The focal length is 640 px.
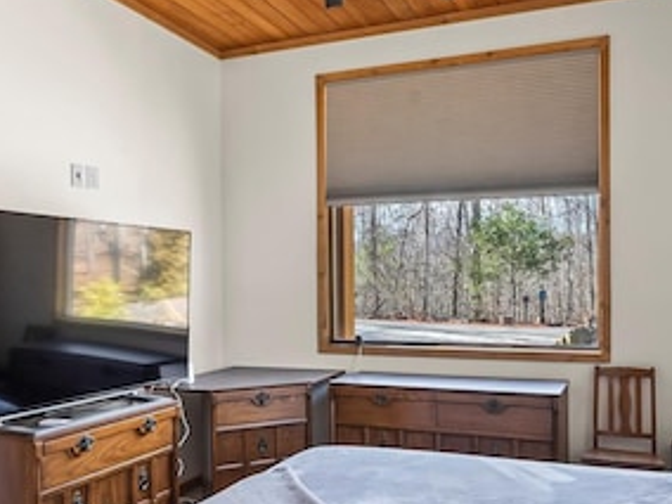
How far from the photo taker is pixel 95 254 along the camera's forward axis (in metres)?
3.04

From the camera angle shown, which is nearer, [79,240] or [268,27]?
[79,240]

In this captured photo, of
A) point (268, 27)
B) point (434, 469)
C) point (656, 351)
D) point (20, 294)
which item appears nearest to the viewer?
point (434, 469)

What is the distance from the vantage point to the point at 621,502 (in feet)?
5.79

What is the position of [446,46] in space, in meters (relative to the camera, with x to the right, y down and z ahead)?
(0.68, -1.24, 3.87)

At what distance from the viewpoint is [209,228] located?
4.39 meters

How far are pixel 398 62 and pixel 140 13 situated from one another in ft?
4.98

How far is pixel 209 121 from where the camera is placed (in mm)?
4439

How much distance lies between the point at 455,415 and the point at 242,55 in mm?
2775

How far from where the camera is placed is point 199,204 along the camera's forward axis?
4313 mm

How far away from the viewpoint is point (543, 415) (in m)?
3.10

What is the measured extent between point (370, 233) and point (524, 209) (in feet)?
3.31

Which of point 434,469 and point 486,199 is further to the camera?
point 486,199

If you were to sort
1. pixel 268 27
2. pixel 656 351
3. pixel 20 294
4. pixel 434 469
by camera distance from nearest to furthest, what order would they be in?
pixel 434 469 → pixel 20 294 → pixel 656 351 → pixel 268 27

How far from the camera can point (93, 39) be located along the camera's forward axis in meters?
3.54

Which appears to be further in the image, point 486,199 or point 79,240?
point 486,199

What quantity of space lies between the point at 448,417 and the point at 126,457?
5.11 ft

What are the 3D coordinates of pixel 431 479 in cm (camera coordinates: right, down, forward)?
(32, 74, 205)

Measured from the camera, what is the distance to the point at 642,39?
3.36 m

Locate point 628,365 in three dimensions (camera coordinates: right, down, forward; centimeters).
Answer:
(159, 62, 333)

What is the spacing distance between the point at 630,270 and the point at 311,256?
1.96 metres

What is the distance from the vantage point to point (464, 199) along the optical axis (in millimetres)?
3828

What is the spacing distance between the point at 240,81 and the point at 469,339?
233cm
